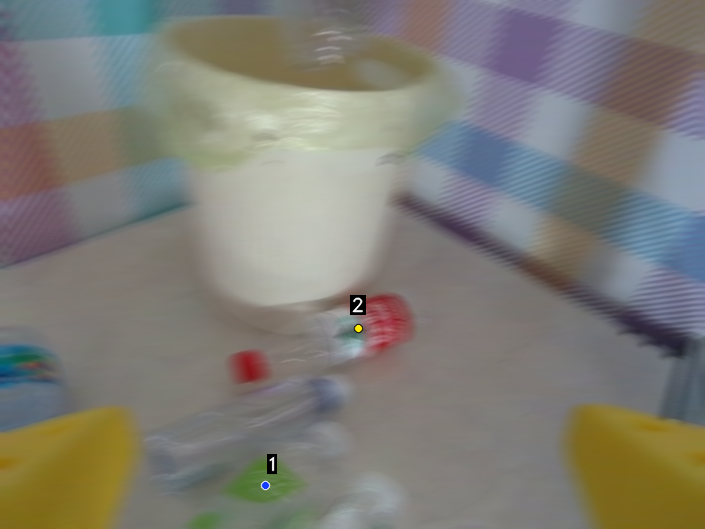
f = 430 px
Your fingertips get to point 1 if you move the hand 0.062 m to the left, 0.222 m down and 0.154 m forward.
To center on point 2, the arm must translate right.
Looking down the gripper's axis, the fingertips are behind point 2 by 0.326 m.
